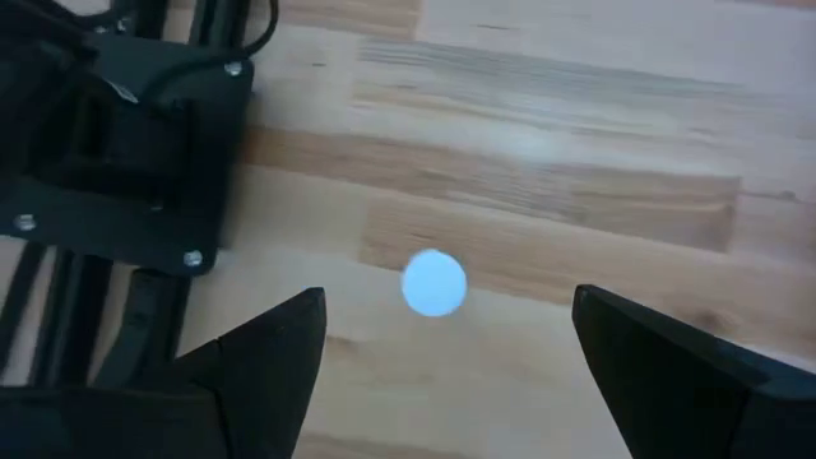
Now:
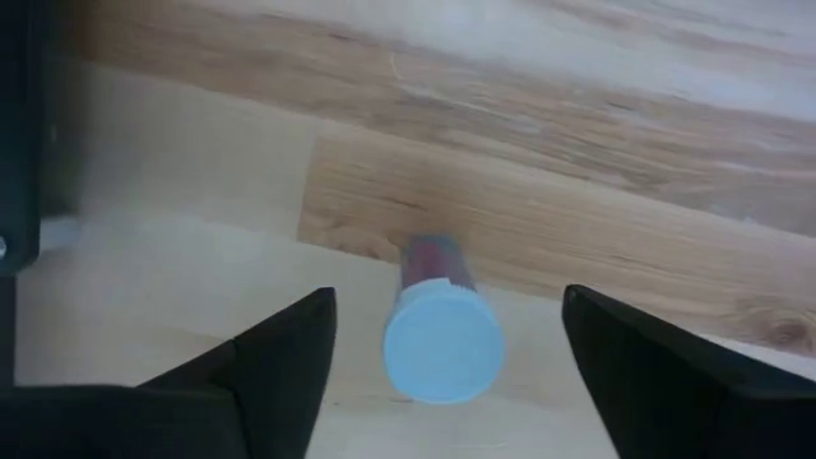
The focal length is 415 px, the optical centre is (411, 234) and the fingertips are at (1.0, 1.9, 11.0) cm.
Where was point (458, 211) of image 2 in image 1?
[458, 240]
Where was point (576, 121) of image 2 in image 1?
[528, 182]
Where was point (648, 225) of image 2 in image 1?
[583, 244]
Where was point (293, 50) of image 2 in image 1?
[359, 152]
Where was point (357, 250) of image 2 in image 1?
[394, 267]
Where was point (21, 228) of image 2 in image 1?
[212, 247]
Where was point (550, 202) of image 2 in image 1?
[516, 232]
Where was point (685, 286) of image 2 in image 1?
[619, 287]
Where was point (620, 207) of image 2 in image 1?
[562, 233]
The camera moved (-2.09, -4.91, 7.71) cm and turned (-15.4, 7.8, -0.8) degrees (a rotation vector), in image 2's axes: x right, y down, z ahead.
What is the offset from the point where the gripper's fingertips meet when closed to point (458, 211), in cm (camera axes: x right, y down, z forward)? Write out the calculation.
Match in image 1: (458, 240)
Lens distortion: small
Corrected for the turn = (458, 240) rotated by (15.4, -7.8, 0.8) degrees = (402, 127)
Shift in y = 127 - 211 = -84 px
Pixels from centre = 127 - 234 = -107 px
Depth = (focal length × move down - pixels from centre × move ahead) / shift = (415 × (-4.91) - (-107) × 7.71) / (-84) = (-2037.65 - (-824.97)) / (-84) = -1212.68 / (-84) = 14.4 cm
Right of the camera = (x - centre x) × depth / focal length = (458 - 411) × 14.4 / 415 = 1.6 cm
Down from the camera = (y - centre y) × depth / focal length = (211 - 234) × 14.4 / 415 = -0.8 cm
From the fingertips = (right, down, depth) - fingertips = (1.6, -0.8, 14.4) - (1.0, 1.9, 11.0) = (0.6, -2.7, 3.4) cm
Would closing now pinch that exact spot? no
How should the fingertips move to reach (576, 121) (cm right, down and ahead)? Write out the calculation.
Match in image 1: (528, 182)
Lens distortion: small
Corrected for the turn = (528, 182) rotated by (15.4, -7.8, 0.8) degrees = (476, 66)
Shift in x = 476 - 576 = -100 px
Pixels from centre = 476 - 411 = 65 px
Depth = (focal length × move right - pixels from centre × move ahead) / shift = (415 × (-2.09) - 65 × 7.71) / (-100) = (-867.35 - 501.15) / (-100) = -1368.5 / (-100) = 13.7 cm
Right of the camera = (x - centre x) × depth / focal length = (576 - 411) × 13.7 / 415 = 5.4 cm
Down from the camera = (y - centre y) × depth / focal length = (121 - 234) × 13.7 / 415 = -3.7 cm
From the fingertips = (right, down, depth) - fingertips = (5.4, -3.7, 13.7) - (1.0, 1.9, 11.0) = (4.4, -5.6, 2.7) cm
Would closing now pinch that exact spot? no
